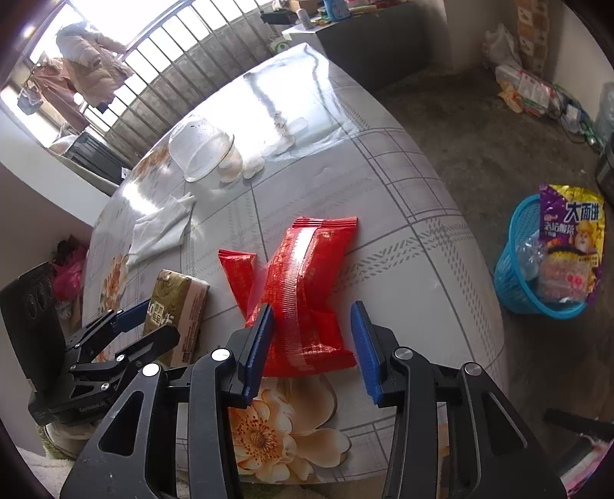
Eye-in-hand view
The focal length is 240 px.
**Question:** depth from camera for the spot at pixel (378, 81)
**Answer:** About 33.1 inches.

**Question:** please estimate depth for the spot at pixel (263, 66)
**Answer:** 13.0 inches.

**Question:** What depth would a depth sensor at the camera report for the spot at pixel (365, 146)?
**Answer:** The camera is 6.8 inches from the spot at pixel (365, 146).

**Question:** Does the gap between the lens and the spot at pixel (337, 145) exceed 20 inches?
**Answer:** nope

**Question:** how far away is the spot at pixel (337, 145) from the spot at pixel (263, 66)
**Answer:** It comes to 12.5 inches.

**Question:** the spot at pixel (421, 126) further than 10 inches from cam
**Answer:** yep

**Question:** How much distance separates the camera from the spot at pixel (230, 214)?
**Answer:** Estimated at 8.0 inches.

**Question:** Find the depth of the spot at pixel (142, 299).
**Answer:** Approximately 8.7 inches.

